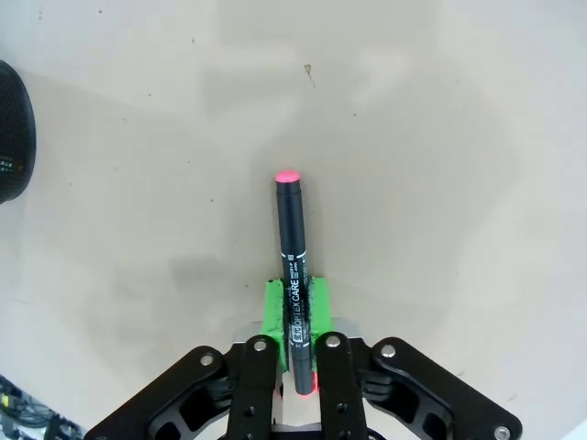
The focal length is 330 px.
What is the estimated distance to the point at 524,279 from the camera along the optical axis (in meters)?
0.14

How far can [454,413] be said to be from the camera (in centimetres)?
6.8

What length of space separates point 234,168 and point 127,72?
0.06m

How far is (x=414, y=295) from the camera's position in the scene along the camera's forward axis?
150 mm

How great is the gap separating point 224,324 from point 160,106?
4.27 inches

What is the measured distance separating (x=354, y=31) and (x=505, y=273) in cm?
13.2

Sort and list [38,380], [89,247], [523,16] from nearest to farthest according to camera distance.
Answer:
[523,16], [89,247], [38,380]

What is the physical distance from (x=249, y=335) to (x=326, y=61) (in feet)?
0.43

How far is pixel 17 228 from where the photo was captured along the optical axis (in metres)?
0.14

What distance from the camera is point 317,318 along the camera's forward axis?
119mm

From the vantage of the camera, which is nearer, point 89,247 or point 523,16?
point 523,16

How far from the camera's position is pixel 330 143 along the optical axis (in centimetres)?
11.9

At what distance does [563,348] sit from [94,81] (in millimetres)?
319

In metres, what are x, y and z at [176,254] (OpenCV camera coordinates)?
(-0.053, 0.012, 0.144)

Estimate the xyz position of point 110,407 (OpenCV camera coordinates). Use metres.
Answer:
(-0.157, 0.154, 0.224)

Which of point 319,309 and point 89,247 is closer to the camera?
point 319,309

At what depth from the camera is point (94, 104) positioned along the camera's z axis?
0.11 metres

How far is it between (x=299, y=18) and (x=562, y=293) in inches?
7.83

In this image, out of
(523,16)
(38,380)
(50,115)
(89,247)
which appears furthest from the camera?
(38,380)

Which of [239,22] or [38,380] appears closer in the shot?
[239,22]

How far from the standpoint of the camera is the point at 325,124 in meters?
0.12

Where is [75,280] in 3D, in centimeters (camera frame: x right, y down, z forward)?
(-12.3, 3.0, 15.7)

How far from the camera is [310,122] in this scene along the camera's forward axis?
0.378 feet
